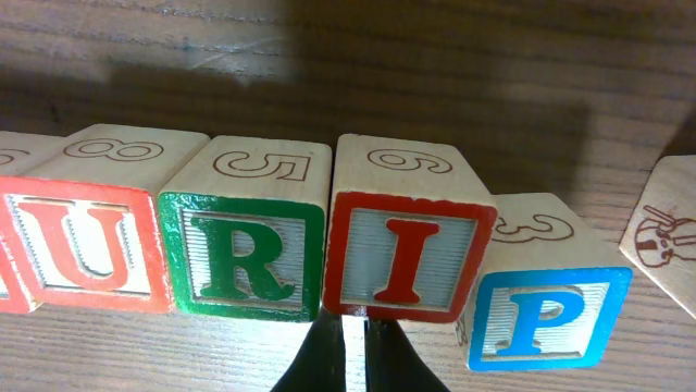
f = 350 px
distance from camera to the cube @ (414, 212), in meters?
0.062
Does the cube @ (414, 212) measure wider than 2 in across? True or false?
False
